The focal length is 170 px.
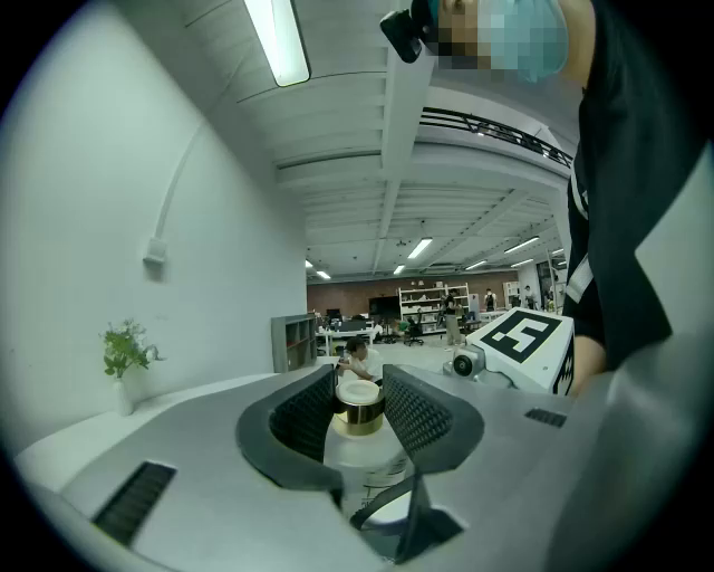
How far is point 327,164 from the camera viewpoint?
1.637 metres

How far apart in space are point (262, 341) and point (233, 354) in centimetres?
38.1

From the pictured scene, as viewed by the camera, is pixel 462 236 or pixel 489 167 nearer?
pixel 489 167

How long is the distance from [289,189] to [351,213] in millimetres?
1208

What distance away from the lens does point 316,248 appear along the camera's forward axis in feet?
13.520

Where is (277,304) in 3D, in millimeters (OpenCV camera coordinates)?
(-835, 194, 1642)

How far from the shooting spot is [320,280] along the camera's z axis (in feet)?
17.174

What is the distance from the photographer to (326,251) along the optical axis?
172.97 inches

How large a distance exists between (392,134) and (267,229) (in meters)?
1.425

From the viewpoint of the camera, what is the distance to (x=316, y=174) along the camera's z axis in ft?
5.355

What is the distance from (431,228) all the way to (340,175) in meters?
2.727

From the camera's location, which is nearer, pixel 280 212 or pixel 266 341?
pixel 266 341

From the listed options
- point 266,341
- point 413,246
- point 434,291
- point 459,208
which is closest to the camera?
point 266,341

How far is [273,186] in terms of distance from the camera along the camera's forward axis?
1.586 metres

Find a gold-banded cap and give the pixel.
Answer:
(359,406)

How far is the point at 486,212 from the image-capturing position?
9.263 ft

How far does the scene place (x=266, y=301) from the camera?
4.680 ft

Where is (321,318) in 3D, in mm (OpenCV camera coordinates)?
(-1140, 1054, 5210)
